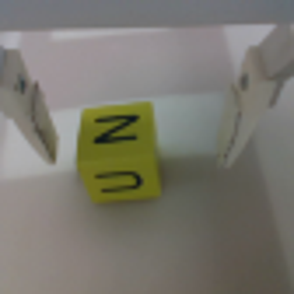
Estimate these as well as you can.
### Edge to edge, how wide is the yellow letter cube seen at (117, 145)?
Approx. 1.3 inches

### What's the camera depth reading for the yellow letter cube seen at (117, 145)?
Approx. 6.5 inches

